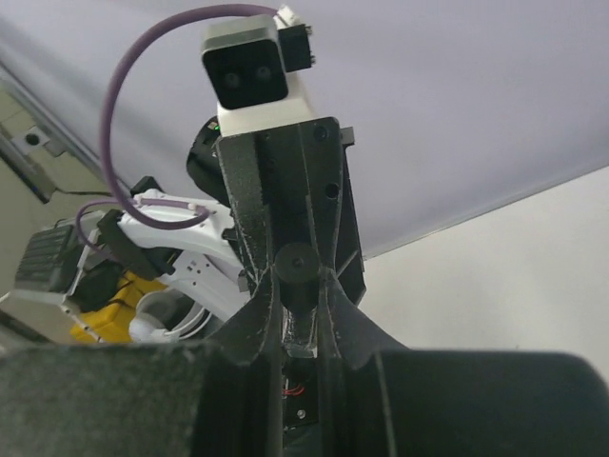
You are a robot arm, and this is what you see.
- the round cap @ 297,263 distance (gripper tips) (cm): 2.3
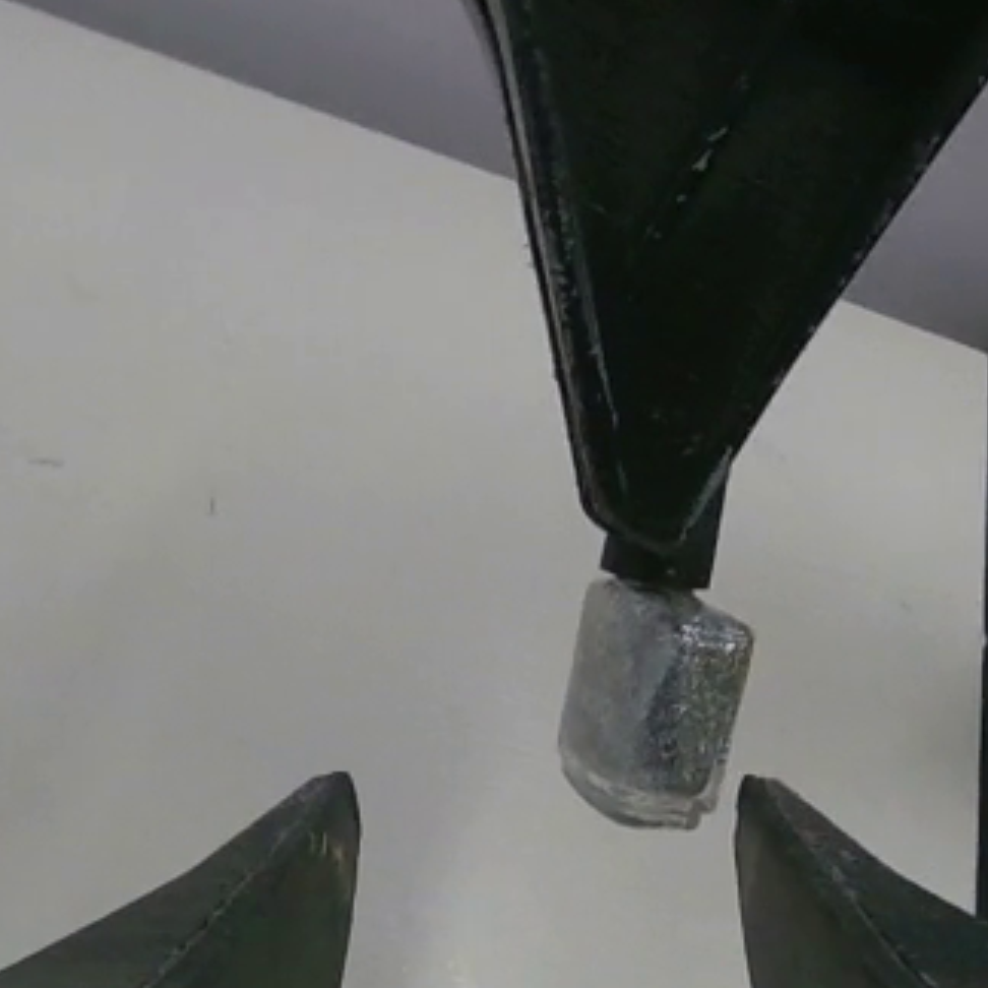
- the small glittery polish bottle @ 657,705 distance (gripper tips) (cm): 2.1
